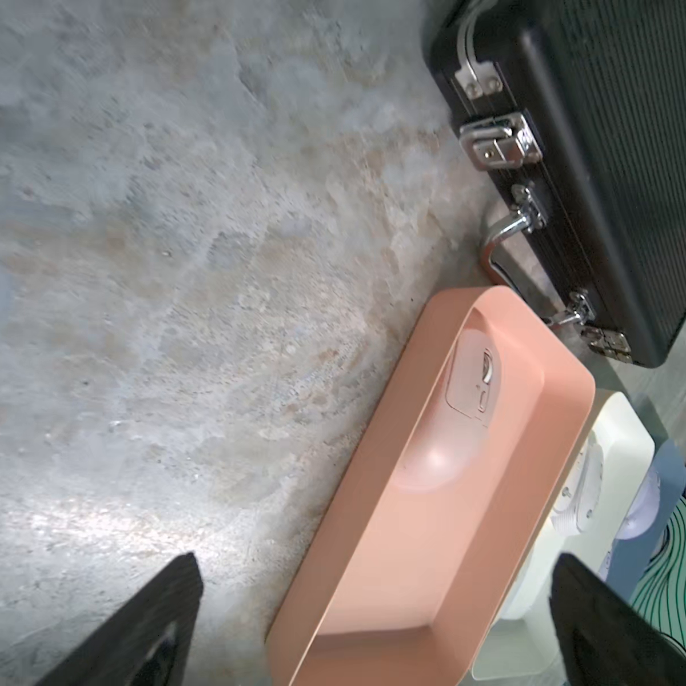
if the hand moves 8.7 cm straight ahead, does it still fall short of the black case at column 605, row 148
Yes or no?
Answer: yes
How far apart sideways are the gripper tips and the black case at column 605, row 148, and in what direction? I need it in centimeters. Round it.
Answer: right 12 cm
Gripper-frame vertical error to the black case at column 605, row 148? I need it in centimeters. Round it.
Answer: up 9 cm
